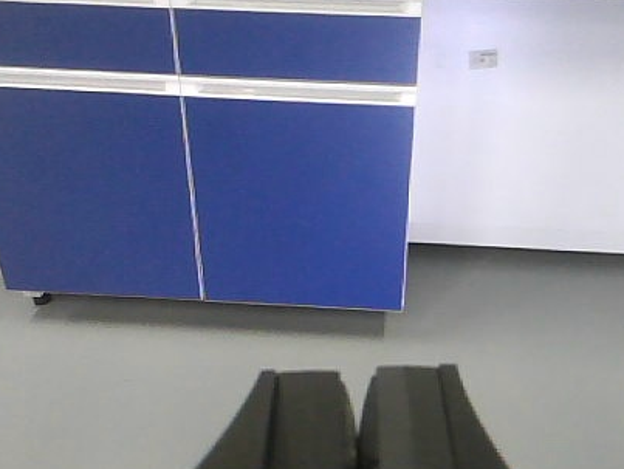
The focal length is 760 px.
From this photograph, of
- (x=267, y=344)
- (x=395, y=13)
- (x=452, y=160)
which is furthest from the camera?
(x=452, y=160)

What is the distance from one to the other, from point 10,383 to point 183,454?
14.78 inches

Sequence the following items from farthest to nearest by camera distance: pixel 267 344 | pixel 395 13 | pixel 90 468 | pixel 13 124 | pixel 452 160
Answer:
1. pixel 452 160
2. pixel 267 344
3. pixel 13 124
4. pixel 90 468
5. pixel 395 13

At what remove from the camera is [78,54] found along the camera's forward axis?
4.116 ft

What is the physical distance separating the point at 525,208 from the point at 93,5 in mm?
989

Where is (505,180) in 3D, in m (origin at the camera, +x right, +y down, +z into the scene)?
(0.425, -0.119, 1.656)

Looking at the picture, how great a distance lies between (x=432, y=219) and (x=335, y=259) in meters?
0.41

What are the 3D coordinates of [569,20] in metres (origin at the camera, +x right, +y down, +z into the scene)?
(0.499, -0.415, 1.462)

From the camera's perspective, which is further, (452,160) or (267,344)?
(452,160)

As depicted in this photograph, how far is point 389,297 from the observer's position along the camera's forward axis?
143.8 centimetres

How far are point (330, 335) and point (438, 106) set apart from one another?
0.53m

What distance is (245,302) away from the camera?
4.815 feet

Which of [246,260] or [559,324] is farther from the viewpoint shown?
[559,324]

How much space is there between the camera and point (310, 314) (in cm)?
156.0

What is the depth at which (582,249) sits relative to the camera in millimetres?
1711

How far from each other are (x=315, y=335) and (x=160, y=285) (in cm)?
31.3

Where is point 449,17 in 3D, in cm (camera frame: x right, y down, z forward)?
(27.1, -42.6, 148.8)

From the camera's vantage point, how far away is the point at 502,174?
5.405ft

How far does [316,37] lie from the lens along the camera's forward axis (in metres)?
1.19

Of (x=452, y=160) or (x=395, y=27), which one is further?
(x=452, y=160)

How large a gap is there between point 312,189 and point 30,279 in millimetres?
591

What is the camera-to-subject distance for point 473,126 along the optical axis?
1599 millimetres

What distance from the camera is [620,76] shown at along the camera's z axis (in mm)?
1504
